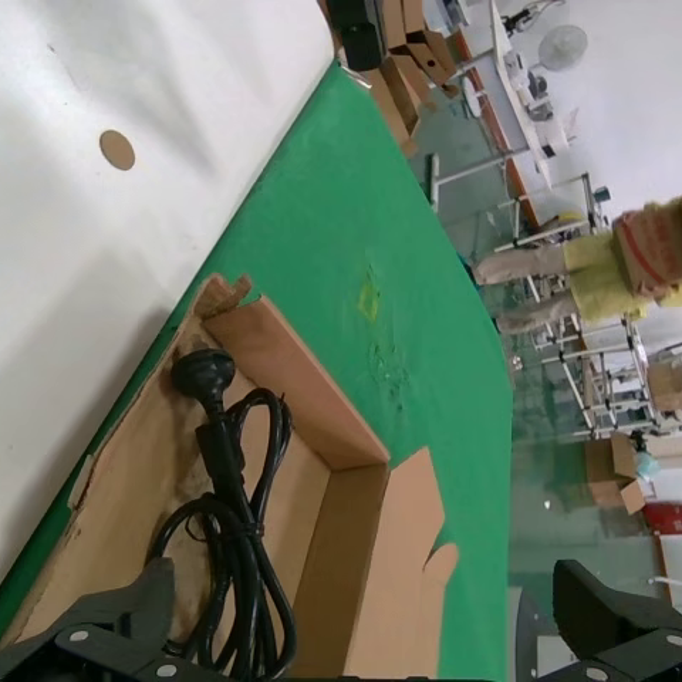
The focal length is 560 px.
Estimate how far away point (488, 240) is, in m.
4.18
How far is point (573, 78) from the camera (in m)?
4.19
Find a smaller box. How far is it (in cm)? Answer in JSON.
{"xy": [614, 486], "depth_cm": 467.2}
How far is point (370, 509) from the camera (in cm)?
41.0
